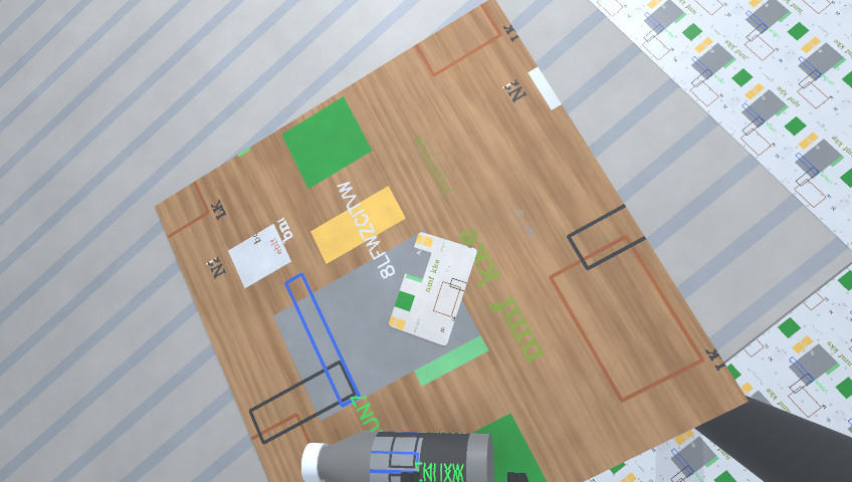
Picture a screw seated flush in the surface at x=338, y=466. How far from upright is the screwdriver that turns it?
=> About 24 deg.
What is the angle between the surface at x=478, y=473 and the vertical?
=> About 84 deg.
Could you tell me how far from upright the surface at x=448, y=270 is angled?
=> About 90 deg.
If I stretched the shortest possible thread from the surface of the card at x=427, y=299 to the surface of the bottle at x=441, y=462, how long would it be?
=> About 0.070 meters.
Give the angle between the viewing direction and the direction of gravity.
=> About 15 deg.
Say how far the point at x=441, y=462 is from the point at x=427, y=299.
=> About 0.132 meters.
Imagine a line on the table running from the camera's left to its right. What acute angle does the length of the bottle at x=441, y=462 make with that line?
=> About 1 deg.
